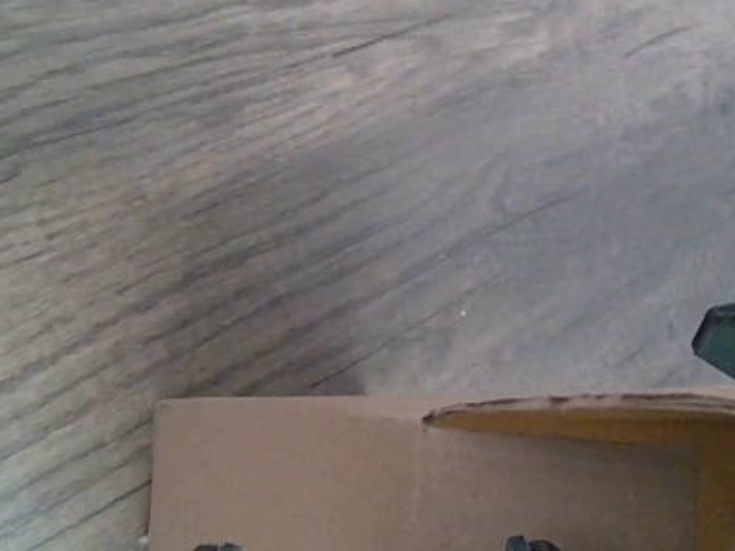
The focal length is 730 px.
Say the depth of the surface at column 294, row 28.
The surface at column 294, row 28 sits about 31.9cm away.

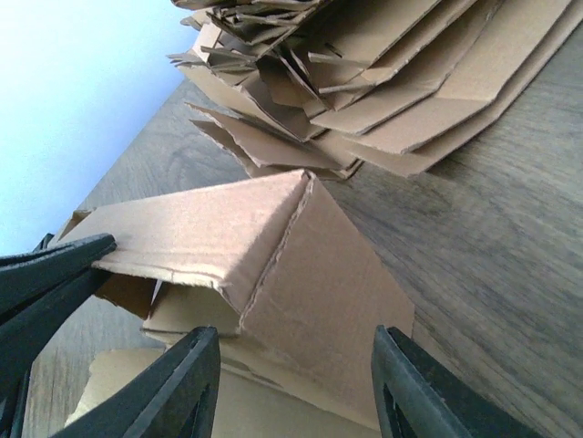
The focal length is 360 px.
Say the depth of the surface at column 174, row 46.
The surface at column 174, row 46 sits about 64.1cm away.

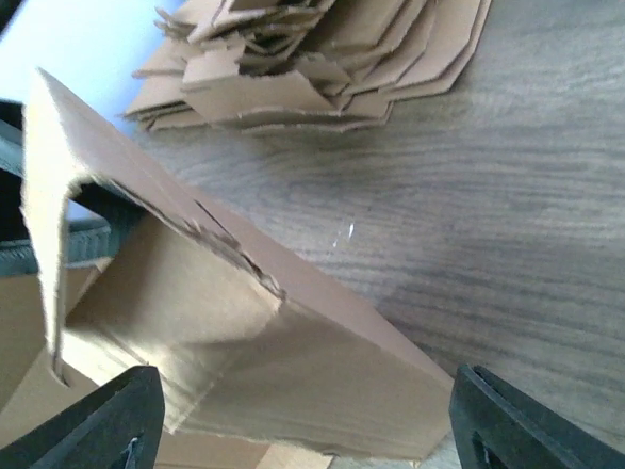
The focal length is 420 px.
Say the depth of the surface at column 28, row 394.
The surface at column 28, row 394 sits about 17.6cm away.

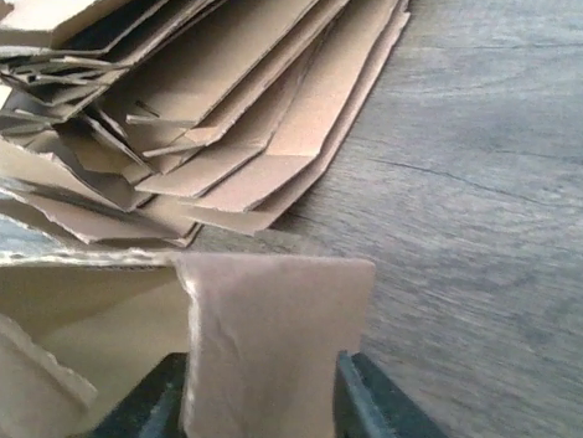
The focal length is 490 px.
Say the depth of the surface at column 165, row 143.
The surface at column 165, row 143 sits about 30.2cm away.

